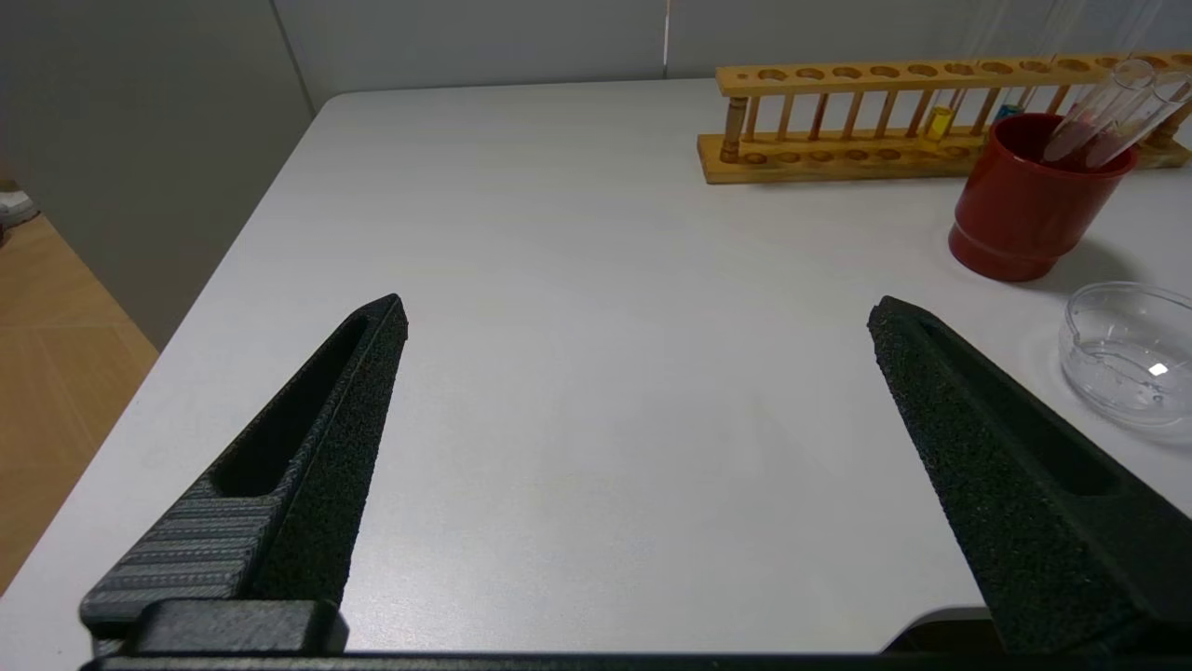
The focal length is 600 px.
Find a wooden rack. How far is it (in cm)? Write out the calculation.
Position in the image: (850, 152)
Opposite edges: (905, 61), (909, 177)
Size in pixels = sqrt((909 - 905)^2 + (177 - 61)^2) = 116 px
Real size ≈ 8.2 cm
Depth = focal length * real size / size in pixels = 600 * 8.2 / 116 = 42.4 cm
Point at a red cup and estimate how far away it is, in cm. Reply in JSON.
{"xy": [1028, 206], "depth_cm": 32.1}
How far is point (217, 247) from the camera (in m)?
0.717
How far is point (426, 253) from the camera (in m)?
0.392
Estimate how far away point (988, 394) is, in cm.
8.4
